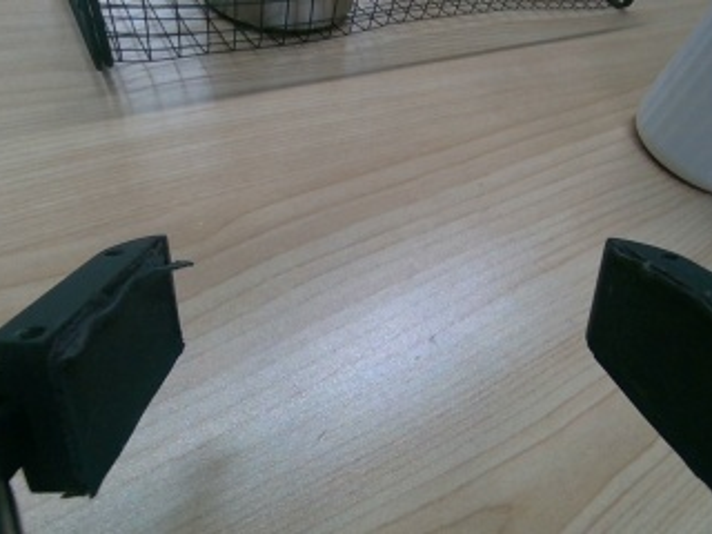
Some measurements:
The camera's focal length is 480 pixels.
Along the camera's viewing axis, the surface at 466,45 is 287 millimeters out.
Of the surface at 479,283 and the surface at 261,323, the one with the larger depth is the surface at 479,283.
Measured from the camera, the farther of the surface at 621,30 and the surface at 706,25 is the surface at 621,30.
